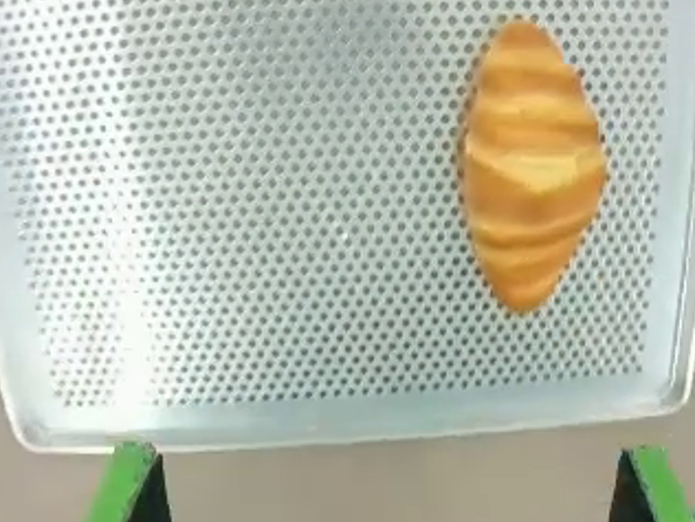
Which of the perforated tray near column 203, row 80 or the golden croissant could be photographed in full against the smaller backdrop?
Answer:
The golden croissant.
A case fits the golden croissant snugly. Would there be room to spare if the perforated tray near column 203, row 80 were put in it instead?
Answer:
No.
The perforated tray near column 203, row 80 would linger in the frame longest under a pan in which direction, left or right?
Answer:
Left.
